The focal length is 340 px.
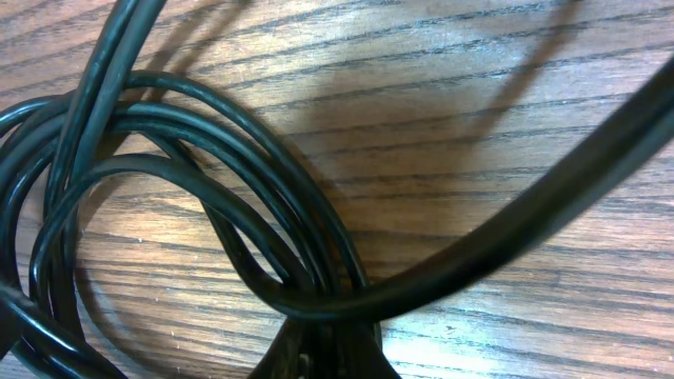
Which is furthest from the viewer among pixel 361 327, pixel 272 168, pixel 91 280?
pixel 91 280

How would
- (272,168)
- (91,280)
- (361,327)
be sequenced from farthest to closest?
1. (91,280)
2. (272,168)
3. (361,327)

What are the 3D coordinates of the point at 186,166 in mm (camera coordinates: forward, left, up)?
(98, 42, 6)

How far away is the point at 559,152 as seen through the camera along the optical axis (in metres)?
0.083

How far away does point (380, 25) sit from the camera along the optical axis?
86mm

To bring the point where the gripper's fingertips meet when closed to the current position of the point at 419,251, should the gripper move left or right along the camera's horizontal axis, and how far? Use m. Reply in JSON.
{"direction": "right", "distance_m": 0.024}

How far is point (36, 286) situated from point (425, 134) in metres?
0.135

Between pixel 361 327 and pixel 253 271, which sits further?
pixel 253 271

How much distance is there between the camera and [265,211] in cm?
10.3

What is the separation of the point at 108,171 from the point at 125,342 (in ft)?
0.229

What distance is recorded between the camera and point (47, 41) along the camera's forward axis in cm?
10.8

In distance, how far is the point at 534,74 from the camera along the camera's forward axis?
81mm

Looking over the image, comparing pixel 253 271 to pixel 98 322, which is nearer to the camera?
pixel 253 271

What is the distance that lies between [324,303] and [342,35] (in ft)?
0.223

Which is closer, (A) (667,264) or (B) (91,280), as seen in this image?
(A) (667,264)

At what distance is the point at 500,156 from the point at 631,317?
5.4 cm

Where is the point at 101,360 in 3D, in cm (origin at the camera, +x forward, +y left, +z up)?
(11.7, 8.0, -6.0)

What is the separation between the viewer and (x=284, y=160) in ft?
0.313

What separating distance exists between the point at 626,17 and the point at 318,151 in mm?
77

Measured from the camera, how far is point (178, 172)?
9.6cm

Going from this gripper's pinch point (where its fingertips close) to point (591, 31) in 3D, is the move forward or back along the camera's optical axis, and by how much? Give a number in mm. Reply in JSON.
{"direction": "back", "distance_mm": 18}

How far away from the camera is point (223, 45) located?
0.313 feet

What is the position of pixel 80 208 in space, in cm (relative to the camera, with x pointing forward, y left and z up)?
(11.9, 8.9, -0.7)

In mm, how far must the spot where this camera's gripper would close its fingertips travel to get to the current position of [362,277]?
13

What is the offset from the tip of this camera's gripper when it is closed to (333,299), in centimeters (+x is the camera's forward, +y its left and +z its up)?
(-1.1, 0.0, 0.7)

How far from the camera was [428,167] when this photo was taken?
3.56 inches

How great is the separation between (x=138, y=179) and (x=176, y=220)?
0.018 metres
